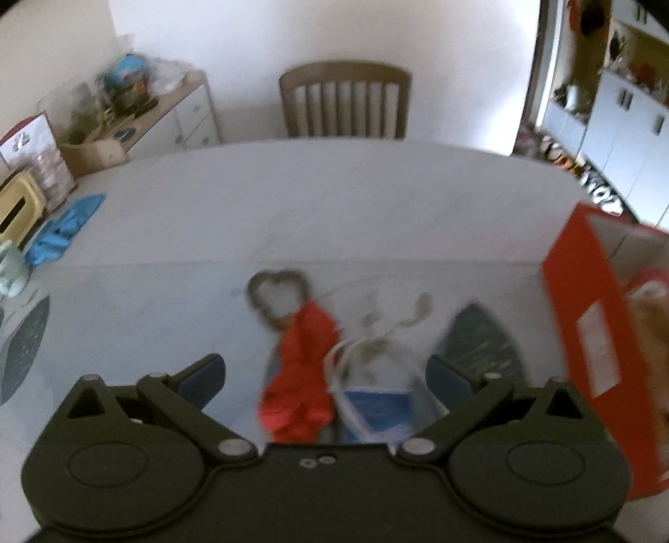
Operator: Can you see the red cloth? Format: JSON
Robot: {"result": true}
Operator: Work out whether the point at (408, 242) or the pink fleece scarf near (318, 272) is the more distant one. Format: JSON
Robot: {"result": null}
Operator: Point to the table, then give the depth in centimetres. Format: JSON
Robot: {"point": [334, 201], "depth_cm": 38.0}
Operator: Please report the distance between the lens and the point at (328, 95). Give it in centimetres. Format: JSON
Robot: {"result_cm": 89.1}
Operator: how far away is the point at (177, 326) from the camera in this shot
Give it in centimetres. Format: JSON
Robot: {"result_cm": 28.0}
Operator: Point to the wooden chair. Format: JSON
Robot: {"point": [345, 100]}
